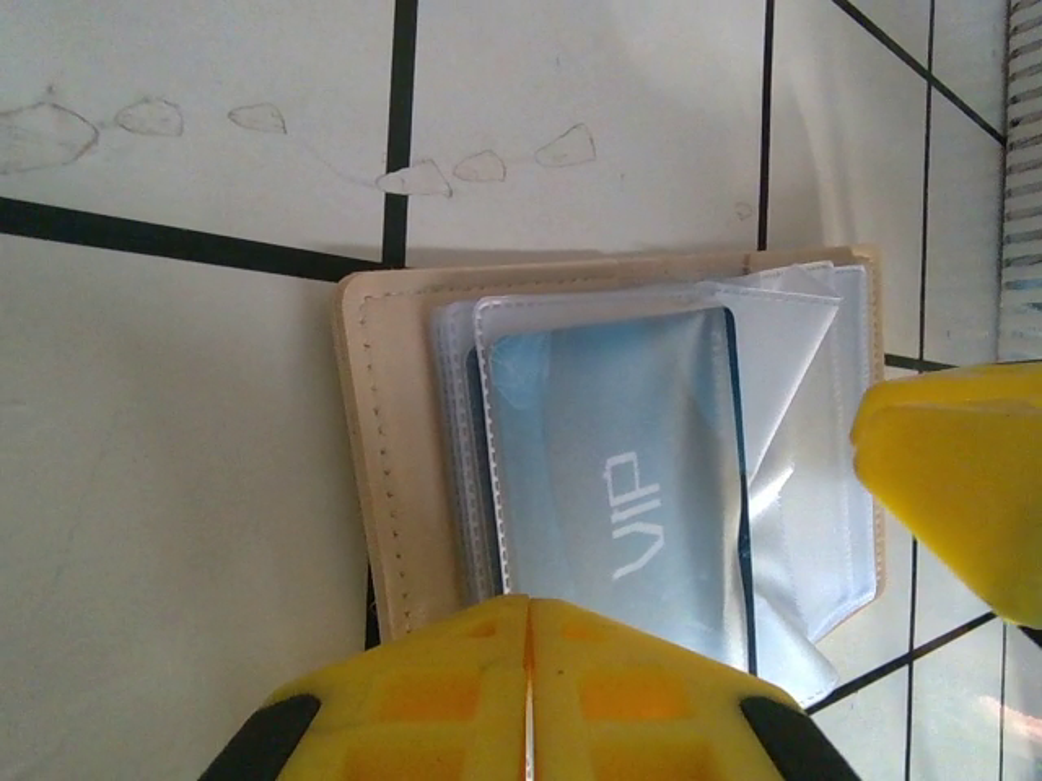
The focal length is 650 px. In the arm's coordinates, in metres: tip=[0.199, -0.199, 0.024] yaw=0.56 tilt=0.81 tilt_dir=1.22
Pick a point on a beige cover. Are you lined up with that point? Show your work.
Beige cover: pixel (388, 378)
Spot straight below the gripper: (461, 600)
Offset right in the image ≈ -0.016 m
Offset up in the image ≈ 0.036 m
Image right, in the arm's axes = (cos(yaw), sin(yaw)) = (cos(0.56), sin(0.56)) = (0.847, 0.531)
Image up, in the arm's axes = (-sin(yaw), cos(yaw)) = (-0.531, 0.847)
Move = offset right × image right + offset up × image up = -0.016 × (0.847, 0.531) + 0.036 × (-0.531, 0.847) = (-0.033, 0.022) m
New position = tip + move = (0.199, -0.199) + (-0.033, 0.022) = (0.166, -0.177) m
Length of the move = √((-0.033)² + 0.022²) = 0.040 m
Lined up (within 0.02 m)? 0.040 ≥ 0.02, so no
